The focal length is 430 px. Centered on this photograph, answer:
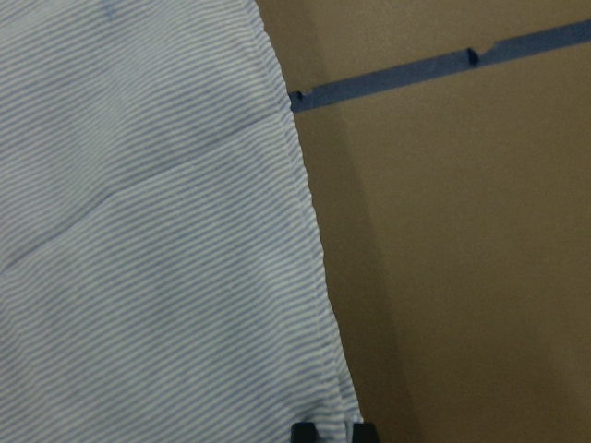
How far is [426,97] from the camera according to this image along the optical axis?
0.18 meters

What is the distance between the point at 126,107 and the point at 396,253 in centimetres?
12.4

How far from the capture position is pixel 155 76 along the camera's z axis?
0.571ft

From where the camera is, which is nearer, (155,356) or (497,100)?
(155,356)

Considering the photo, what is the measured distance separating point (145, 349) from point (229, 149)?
0.08 meters

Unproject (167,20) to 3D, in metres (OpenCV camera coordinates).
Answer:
(-0.055, -0.086, 0.183)

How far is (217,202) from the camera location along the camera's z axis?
0.17m

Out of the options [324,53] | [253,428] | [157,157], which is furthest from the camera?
[324,53]

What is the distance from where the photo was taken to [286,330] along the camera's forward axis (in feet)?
0.50

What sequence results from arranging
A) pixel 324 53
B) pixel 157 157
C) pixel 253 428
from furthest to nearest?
pixel 324 53 → pixel 157 157 → pixel 253 428

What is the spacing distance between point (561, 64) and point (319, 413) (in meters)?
0.17

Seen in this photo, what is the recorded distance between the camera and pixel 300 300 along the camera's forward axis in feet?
0.51

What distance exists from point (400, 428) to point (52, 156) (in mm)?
175

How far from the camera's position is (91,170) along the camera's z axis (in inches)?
6.73

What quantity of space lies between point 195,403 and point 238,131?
0.10 m

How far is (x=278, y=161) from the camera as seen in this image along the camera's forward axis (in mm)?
167

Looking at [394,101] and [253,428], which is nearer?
[253,428]

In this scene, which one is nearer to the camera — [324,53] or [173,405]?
[173,405]

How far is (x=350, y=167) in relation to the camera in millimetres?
176

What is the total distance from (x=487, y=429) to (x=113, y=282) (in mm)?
144

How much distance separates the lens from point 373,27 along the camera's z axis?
190mm

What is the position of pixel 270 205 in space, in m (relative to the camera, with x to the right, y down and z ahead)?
(-0.010, -0.006, 0.165)

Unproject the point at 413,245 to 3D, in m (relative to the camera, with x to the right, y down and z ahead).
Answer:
(0.045, 0.010, 0.166)
